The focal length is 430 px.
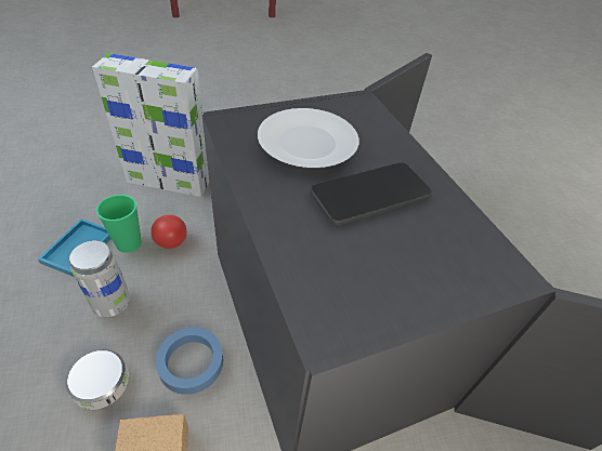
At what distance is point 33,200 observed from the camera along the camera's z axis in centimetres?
94.1

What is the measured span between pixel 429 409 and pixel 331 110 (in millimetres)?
475

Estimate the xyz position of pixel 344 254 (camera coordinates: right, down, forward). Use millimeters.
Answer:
(48, 32, 466)

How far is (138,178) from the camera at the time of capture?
0.98 metres

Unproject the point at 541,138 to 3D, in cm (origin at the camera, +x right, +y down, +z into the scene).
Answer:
(71.0, -25.5, 125.5)

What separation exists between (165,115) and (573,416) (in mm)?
849

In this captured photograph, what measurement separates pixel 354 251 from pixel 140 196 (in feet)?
2.19

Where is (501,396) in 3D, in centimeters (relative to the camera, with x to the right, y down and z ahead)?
(28.8, 24.6, 60.9)

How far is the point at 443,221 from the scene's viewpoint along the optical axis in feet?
1.68

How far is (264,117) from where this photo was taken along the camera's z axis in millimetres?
641

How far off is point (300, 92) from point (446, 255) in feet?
3.26

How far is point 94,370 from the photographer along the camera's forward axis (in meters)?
0.65

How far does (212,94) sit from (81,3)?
0.87m

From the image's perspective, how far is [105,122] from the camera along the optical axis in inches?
45.68

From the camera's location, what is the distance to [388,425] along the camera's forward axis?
60.5 cm

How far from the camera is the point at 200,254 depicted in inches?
34.21

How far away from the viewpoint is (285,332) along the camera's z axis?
16.37 inches

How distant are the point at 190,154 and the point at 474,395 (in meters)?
0.69
